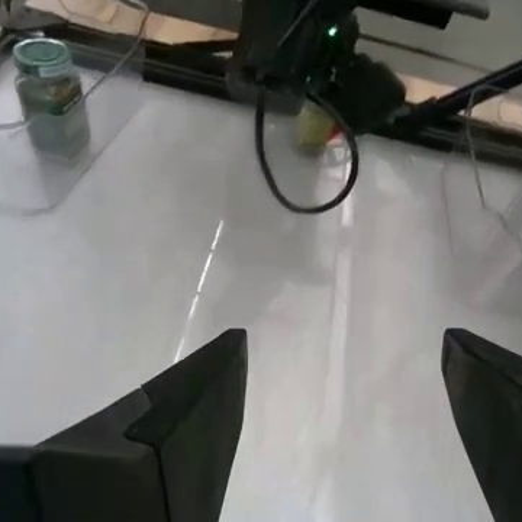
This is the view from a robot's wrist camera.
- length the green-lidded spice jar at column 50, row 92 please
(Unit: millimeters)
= 104
